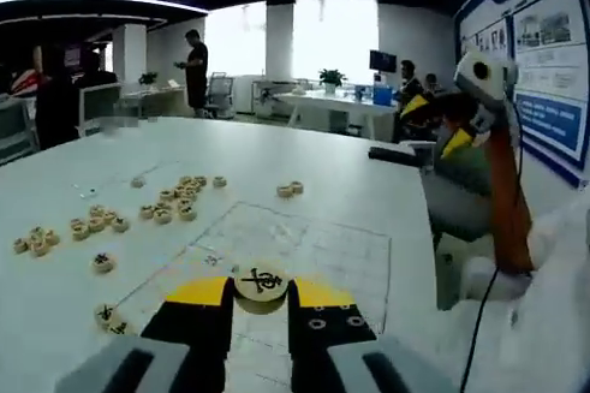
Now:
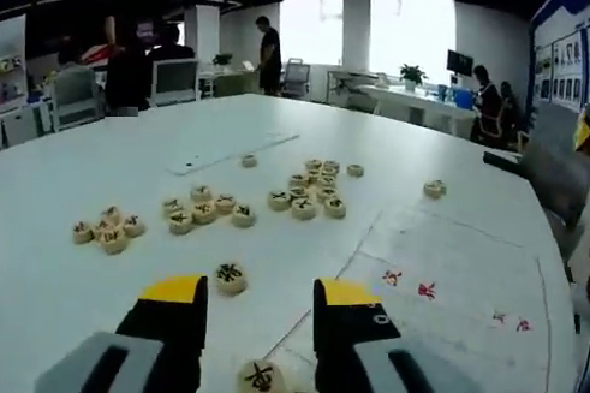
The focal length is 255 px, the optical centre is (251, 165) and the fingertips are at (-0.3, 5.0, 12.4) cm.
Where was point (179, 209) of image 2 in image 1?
[80, 223]
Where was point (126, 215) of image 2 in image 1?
[47, 230]
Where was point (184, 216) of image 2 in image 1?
[82, 228]
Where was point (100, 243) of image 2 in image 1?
[31, 251]
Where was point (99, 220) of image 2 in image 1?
[30, 236]
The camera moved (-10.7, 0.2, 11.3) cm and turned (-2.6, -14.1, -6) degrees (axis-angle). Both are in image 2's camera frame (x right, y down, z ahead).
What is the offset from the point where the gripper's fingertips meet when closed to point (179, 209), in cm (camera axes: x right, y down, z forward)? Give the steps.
Same point in image 1: (80, 223)
Lens distortion: too large to triangulate
Depth by eye ≈ 27.4 cm
Right of the camera ≈ -8.1 cm
Down from the camera ≈ 5.0 cm
Offset = (right, down, depth) - fingertips = (-8.1, 5.0, 27.4) - (-0.3, 5.0, 12.4) = (-7.8, 0.0, 15.0) cm
Between the fingers? no
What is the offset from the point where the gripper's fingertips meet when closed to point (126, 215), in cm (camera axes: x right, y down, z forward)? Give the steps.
Same point in image 1: (47, 230)
Lens distortion: too large to triangulate
Depth by eye ≈ 27.4 cm
Right of the camera ≈ -15.0 cm
Down from the camera ≈ 6.0 cm
Offset = (right, down, depth) - fingertips = (-15.0, 6.0, 27.4) - (-0.3, 5.0, 12.4) = (-14.7, 1.0, 15.0) cm
Between the fingers? no
